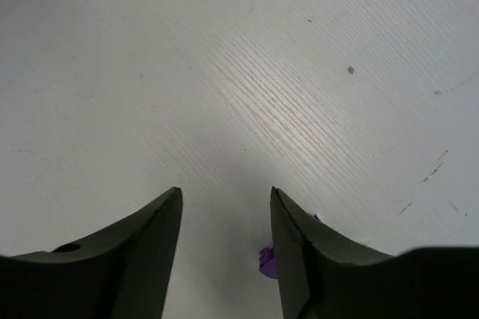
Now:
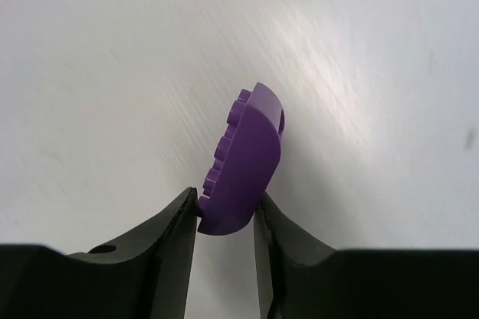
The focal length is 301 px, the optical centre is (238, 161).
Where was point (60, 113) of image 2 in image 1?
[31, 112]
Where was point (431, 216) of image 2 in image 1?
[338, 132]
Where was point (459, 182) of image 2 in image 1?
[351, 102]
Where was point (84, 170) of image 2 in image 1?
[56, 157]
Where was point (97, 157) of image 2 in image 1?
[66, 142]
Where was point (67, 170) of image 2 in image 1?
[41, 160]
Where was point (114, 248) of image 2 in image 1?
on the gripper
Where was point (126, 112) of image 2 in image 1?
[87, 99]
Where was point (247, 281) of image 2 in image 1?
[208, 222]
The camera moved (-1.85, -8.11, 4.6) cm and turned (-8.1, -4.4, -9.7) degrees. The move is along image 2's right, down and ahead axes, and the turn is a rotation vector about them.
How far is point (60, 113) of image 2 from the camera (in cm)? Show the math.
In image 1: (31, 112)
Lens distortion: small
With the camera's turn undone = (31, 112) rotated by (8.1, 4.4, 9.7) degrees = (70, 38)
Disparity in y = 38 - 113 = -75 px
Pixels from centre = 38 - 161 = -123 px
Depth = (focal length * move down - pixels from centre * move ahead) / disparity = (301 * (-8.11) - (-123) * 4.6) / (-75) = (-2441.11 - (-565.8)) / (-75) = -1875.31 / (-75) = 25.0 cm
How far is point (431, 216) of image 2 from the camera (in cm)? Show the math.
In image 1: (338, 132)
Lens distortion: small
With the camera's turn undone = (338, 132) rotated by (8.1, 4.4, 9.7) degrees = (374, 107)
Disparity in y = 107 - 216 = -109 px
Pixels from centre = 107 - 161 = -54 px
Depth = (focal length * move down - pixels from centre * move ahead) / disparity = (301 * (-8.11) - (-54) * 4.6) / (-109) = (-2441.11 - (-248.4)) / (-109) = -2192.71 / (-109) = 20.1 cm
